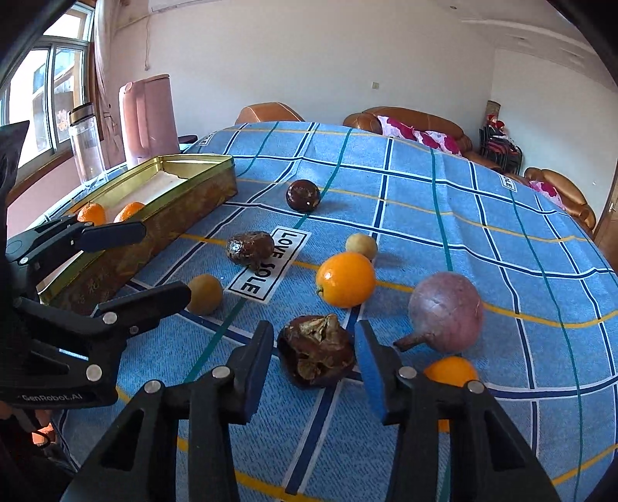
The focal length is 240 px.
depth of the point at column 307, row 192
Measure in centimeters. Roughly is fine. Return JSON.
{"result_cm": 26}
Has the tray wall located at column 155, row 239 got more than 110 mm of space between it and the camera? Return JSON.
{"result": true}
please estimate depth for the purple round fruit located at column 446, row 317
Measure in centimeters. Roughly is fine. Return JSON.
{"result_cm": 11}
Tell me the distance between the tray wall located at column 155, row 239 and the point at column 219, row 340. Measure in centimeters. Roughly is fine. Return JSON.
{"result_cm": 13}
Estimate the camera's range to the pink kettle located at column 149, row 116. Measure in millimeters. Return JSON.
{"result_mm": 320}
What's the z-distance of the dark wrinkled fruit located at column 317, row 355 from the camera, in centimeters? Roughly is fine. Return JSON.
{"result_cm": 11}
